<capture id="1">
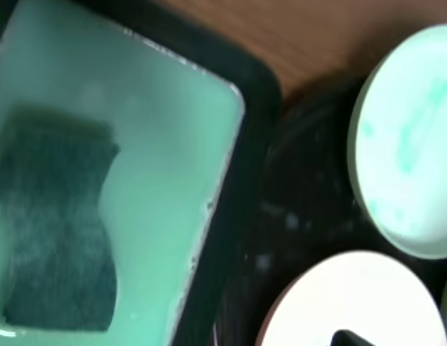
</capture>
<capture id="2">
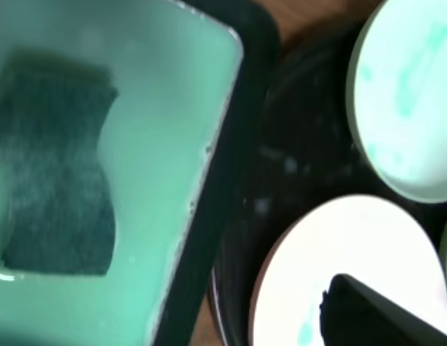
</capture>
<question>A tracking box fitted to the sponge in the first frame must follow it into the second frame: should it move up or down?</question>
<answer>Up</answer>
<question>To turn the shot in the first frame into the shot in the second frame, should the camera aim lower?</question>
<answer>Yes</answer>
